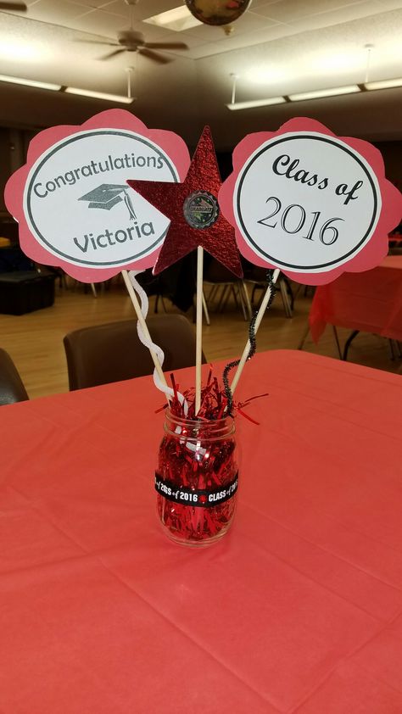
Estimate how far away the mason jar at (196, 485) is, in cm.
68.1
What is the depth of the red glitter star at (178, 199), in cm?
73.4
